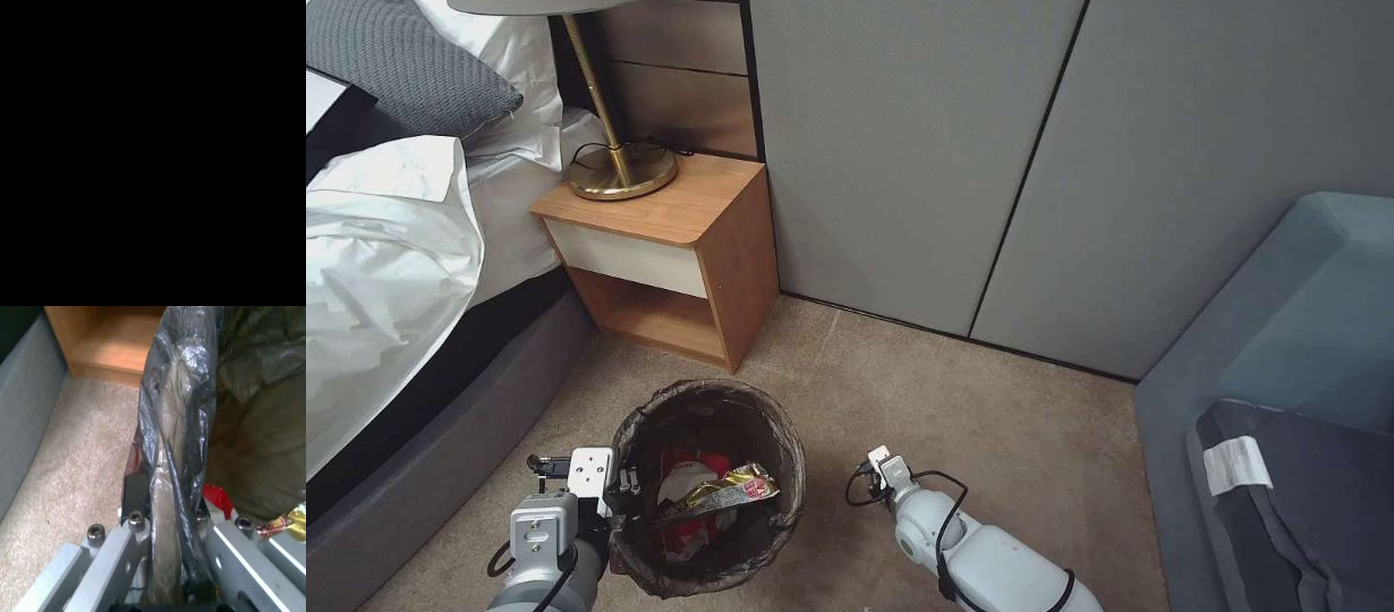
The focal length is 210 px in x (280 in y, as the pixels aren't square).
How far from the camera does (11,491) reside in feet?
1.830

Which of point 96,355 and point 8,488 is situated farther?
point 96,355

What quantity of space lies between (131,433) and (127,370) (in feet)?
0.481

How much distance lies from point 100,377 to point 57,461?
0.259 meters

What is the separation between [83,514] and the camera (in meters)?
0.532

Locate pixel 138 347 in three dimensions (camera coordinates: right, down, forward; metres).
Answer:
(-0.046, -0.260, 0.645)

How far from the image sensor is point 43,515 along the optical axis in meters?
0.544

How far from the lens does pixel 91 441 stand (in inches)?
24.26

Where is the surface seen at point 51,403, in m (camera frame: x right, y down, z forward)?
(-0.331, -0.136, 0.654)

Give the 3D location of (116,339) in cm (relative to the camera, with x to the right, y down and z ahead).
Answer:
(-11.8, -29.2, 67.1)

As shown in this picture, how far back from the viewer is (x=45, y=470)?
0.595 meters

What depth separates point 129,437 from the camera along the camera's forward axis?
0.601 m

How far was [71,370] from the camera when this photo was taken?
702mm

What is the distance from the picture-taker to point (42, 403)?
0.617 meters

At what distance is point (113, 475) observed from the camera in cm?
56.5

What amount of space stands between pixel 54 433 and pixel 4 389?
176 mm

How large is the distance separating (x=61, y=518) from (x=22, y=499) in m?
0.136

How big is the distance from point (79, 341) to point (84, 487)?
38.0cm

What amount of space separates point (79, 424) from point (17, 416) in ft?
0.570

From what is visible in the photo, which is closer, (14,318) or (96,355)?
(14,318)

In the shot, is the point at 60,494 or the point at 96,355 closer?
the point at 60,494
